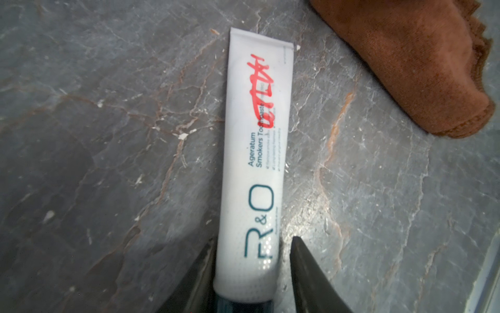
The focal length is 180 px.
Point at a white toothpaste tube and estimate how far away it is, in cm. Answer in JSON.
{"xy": [261, 56], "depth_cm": 11.7}
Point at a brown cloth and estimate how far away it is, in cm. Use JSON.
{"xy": [419, 41], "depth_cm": 11.7}
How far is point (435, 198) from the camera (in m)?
0.14
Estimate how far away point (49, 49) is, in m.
0.10
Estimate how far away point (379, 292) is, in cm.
11.5
